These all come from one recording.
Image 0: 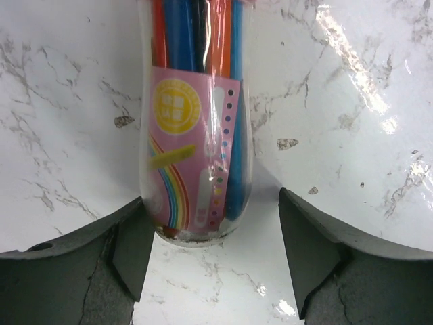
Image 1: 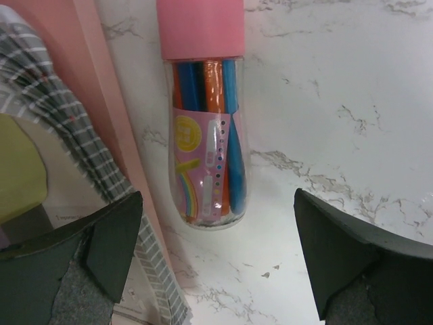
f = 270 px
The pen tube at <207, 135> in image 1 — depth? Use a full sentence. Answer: The pen tube at <207, 135> in image 1 appears at a camera distance of 13.5 centimetres.
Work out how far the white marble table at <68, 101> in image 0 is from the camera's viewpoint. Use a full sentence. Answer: The camera's distance to the white marble table at <68, 101> in image 0 comes out to 13.3 centimetres.
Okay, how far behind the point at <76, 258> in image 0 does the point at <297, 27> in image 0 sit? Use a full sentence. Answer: Relative to the point at <76, 258> in image 0, the point at <297, 27> in image 0 is further back by 5.1 centimetres.
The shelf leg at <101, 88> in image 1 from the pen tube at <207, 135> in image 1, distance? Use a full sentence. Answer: From the shelf leg at <101, 88> in image 1 to the pen tube at <207, 135> in image 1 it is 7.8 centimetres.
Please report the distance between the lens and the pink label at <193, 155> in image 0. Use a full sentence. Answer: From the lens, the pink label at <193, 155> in image 0 is about 10.0 centimetres away.
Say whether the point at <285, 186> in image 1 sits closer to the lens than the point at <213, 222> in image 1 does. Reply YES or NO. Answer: NO.
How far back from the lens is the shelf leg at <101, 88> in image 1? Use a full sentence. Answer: The shelf leg at <101, 88> in image 1 appears at a camera distance of 16.1 centimetres.
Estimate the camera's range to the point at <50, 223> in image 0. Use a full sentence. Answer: The range from the camera to the point at <50, 223> in image 0 is 16.3 centimetres.
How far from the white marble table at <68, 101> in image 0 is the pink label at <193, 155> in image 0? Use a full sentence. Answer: The estimated distance from the white marble table at <68, 101> in image 0 to the pink label at <193, 155> in image 0 is 7.9 centimetres.
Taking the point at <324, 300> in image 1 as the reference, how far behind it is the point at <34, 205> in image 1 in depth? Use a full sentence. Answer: The extra depth of the point at <34, 205> in image 1 over the point at <324, 300> in image 1 is 9.8 centimetres.
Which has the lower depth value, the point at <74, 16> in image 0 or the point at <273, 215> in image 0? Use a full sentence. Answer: Weighing the point at <74, 16> in image 0 against the point at <273, 215> in image 0 for camera distance, the nearer is the point at <74, 16> in image 0.
